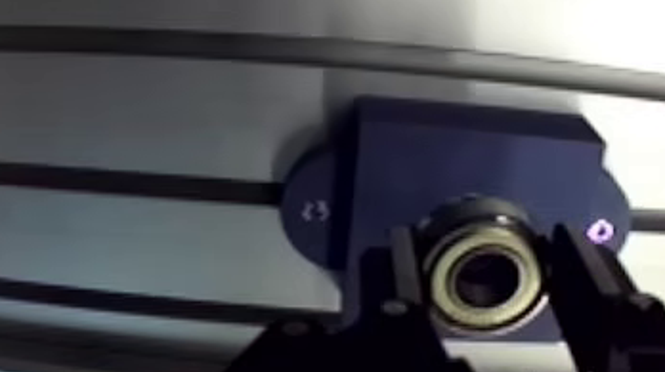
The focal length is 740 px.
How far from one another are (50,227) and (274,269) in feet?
0.275

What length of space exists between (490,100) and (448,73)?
0.016 metres

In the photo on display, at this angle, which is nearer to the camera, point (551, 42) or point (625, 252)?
point (551, 42)

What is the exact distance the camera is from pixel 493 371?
0.910 ft

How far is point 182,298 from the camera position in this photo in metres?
0.269

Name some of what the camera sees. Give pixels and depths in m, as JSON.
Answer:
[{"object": "bearing", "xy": [484, 283], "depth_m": 0.178}]

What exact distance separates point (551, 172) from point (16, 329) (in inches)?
8.37

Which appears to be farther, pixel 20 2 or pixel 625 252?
pixel 625 252

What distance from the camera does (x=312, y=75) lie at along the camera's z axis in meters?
0.229

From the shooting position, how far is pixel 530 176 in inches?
8.50

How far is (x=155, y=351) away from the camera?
0.276 m

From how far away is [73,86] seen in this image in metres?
0.232

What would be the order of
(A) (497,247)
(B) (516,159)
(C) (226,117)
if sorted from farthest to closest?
(C) (226,117) > (B) (516,159) > (A) (497,247)

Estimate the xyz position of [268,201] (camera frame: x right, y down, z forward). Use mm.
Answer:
(-22, 5, 250)

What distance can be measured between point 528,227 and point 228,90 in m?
0.107

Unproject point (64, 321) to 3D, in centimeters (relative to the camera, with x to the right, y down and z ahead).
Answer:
(-10.6, 5.3, 27.2)

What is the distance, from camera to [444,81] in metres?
0.228

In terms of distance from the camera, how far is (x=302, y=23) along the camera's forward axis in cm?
22.1
